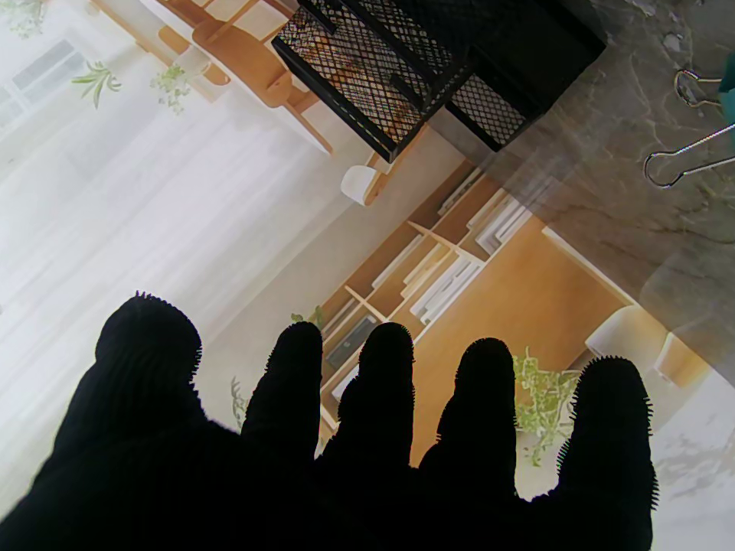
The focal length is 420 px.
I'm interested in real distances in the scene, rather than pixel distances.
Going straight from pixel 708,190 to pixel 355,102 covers 21 cm.
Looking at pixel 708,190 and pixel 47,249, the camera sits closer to pixel 708,190.
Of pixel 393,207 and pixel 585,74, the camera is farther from pixel 393,207.
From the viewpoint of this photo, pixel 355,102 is 27 cm away.
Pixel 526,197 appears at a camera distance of 48 cm.
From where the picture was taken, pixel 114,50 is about 58 cm away.
